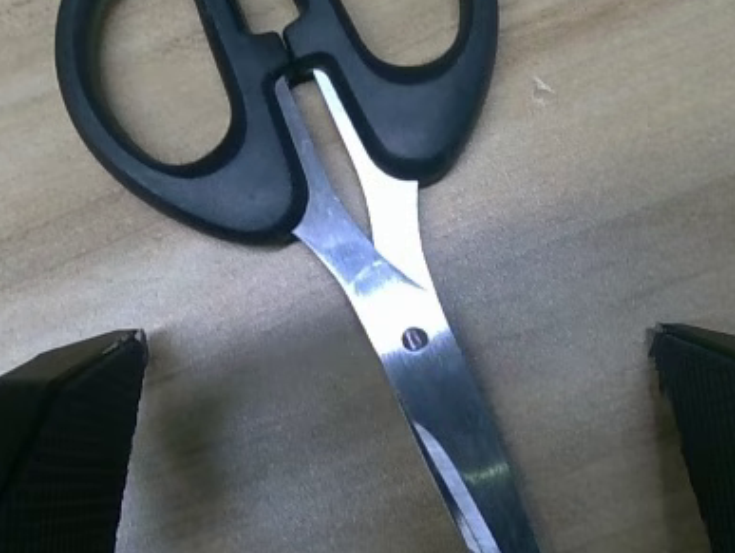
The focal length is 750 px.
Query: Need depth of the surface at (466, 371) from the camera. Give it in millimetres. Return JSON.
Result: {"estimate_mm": 107}
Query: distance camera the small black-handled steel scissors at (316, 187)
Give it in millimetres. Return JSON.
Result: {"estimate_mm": 111}
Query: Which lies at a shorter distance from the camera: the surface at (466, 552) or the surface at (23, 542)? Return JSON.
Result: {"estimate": "surface at (23, 542)"}
